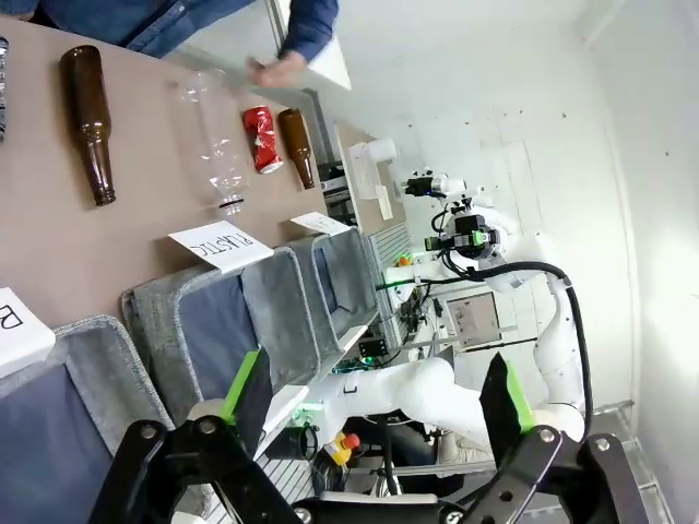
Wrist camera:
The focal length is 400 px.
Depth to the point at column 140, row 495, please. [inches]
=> 2.9 inches
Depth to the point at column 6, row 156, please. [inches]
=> 10.8 inches
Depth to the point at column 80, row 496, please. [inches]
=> 10.9 inches
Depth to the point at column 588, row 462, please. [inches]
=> 3.1 inches
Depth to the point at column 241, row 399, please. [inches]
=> 4.6 inches
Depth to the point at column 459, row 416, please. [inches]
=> 30.6 inches
